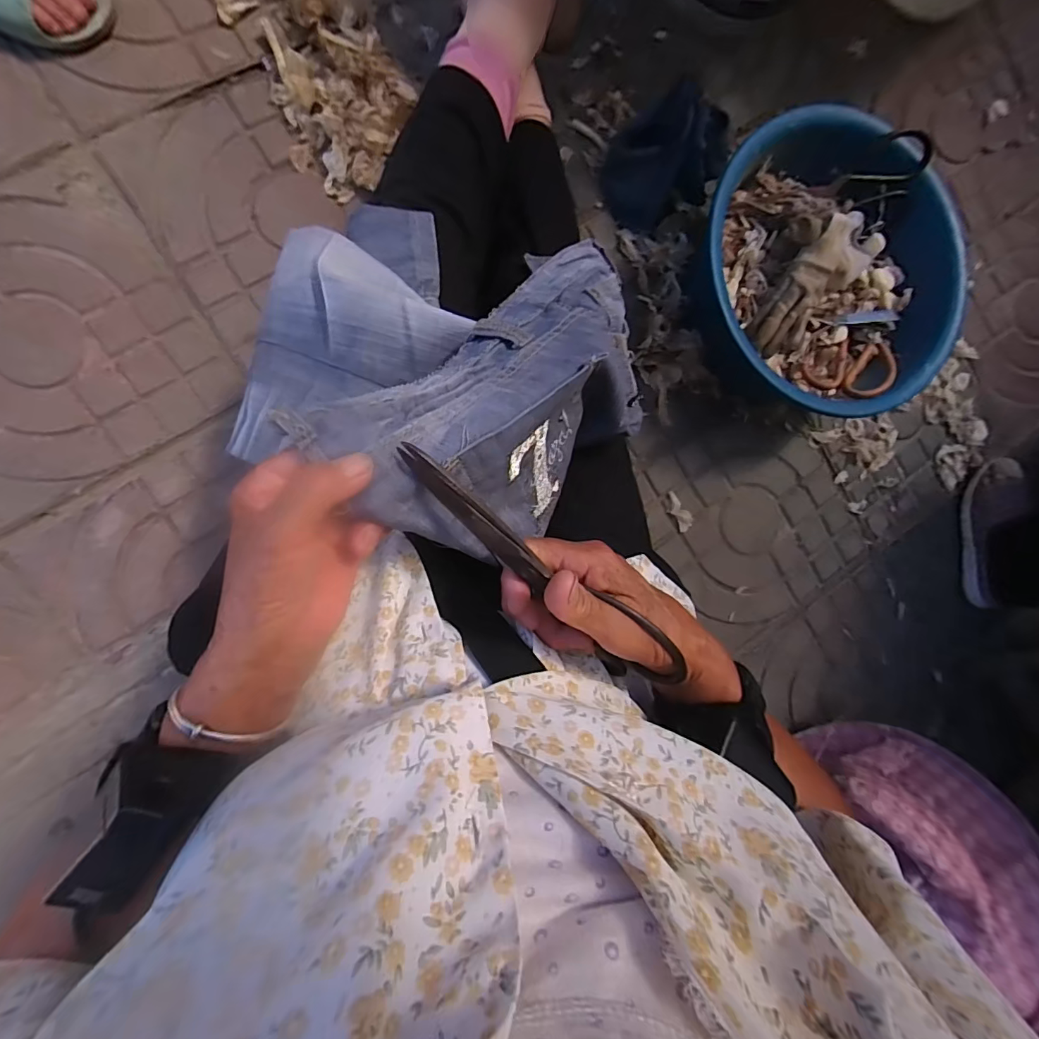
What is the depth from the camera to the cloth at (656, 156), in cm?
57.8
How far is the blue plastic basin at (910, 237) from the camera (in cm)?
58.7
